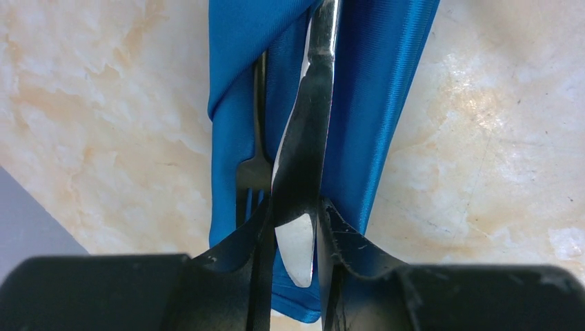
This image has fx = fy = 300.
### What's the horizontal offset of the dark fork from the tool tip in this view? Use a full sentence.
Lining my fingers up with the dark fork takes a sideways move of 2.1 centimetres left.

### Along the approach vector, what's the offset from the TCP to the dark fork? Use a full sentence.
The forward offset of the dark fork from the gripper's fingertips along the tool axis is 1.3 centimetres.

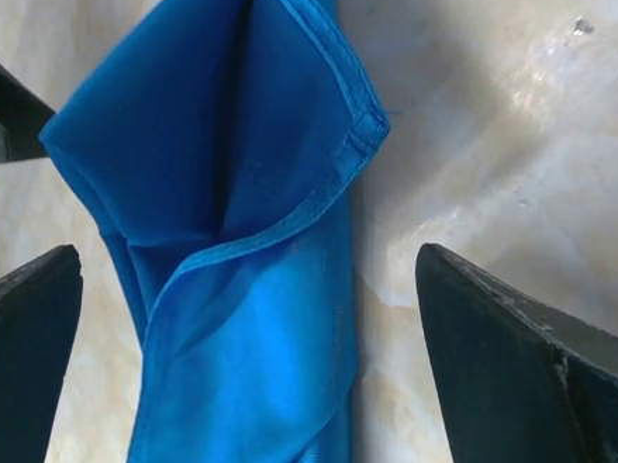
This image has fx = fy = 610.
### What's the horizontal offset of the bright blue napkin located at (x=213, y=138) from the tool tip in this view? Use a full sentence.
Lining my fingers up with the bright blue napkin takes a sideways move of 1.2 centimetres left.

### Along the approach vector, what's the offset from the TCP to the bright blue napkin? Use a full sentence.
The forward offset of the bright blue napkin from the gripper's fingertips along the tool axis is 5.0 centimetres.

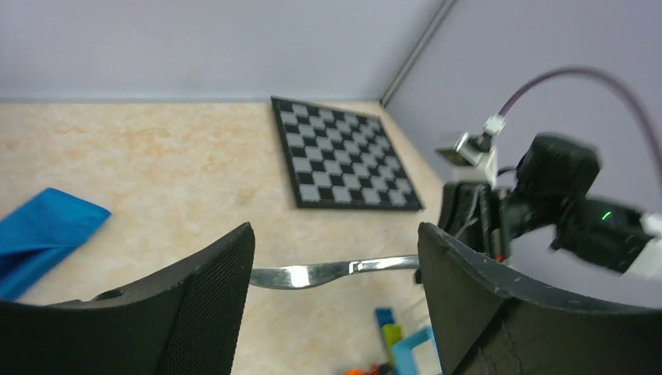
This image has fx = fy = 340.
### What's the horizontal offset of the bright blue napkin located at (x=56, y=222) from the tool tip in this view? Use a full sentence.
Lining my fingers up with the bright blue napkin takes a sideways move of 35.5 centimetres left.

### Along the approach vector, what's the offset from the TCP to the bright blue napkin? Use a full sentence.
The forward offset of the bright blue napkin from the gripper's fingertips along the tool axis is 15.7 centimetres.

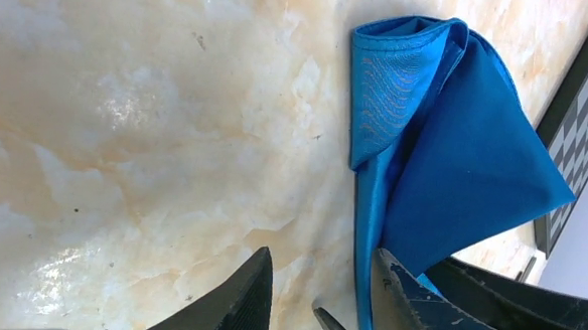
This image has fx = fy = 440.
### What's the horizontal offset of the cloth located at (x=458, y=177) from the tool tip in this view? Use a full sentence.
Lining my fingers up with the cloth takes a sideways move of 7.3 centimetres right.

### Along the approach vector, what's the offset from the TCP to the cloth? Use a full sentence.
The forward offset of the cloth from the gripper's fingertips along the tool axis is 7.9 centimetres.

